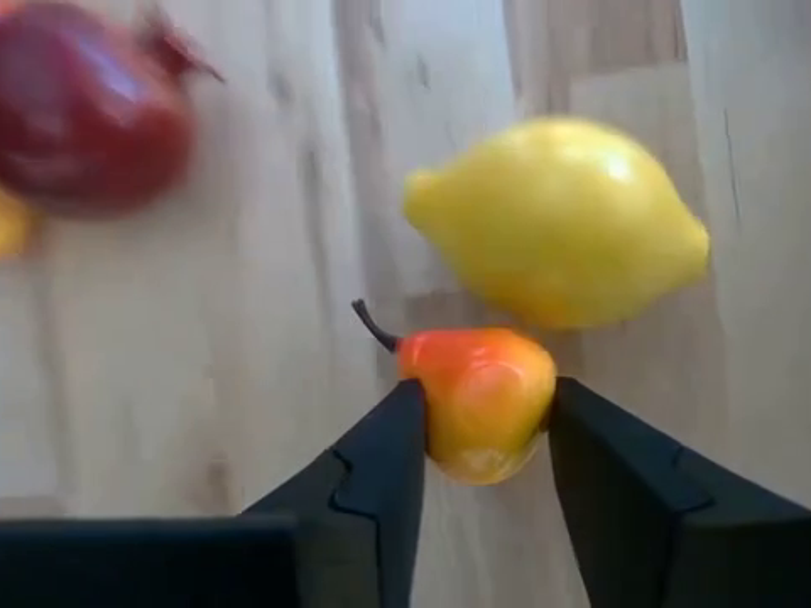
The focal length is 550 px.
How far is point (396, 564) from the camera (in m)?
0.071
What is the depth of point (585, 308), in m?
0.110
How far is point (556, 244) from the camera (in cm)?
10.7
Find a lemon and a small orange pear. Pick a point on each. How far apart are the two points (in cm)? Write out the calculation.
Lemon: pixel (560, 220), depth ≈ 10.7 cm
Small orange pear: pixel (478, 401), depth ≈ 9.9 cm
Difference in the image plane ≈ 3.8 cm
Depth difference = 10.7 - 9.9 = 0.8 cm
Total distance = √(difference in the image plane² + depth difference²) = √(3.8² + 0.8²) = 3.9 cm
